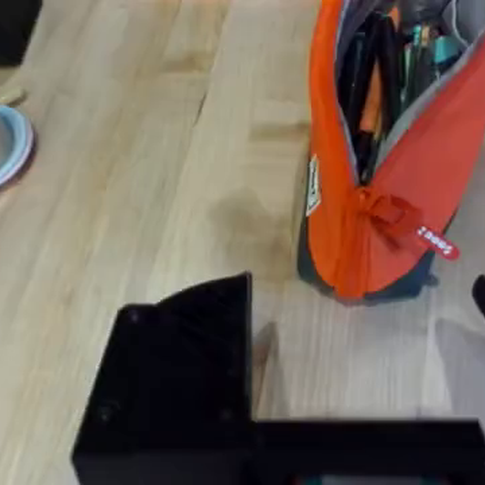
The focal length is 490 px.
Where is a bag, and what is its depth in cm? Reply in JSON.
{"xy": [379, 216], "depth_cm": 23.3}
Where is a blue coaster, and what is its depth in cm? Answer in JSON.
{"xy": [19, 125], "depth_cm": 39.7}
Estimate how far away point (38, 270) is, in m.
0.356
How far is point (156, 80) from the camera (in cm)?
40.8
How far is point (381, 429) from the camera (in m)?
0.105
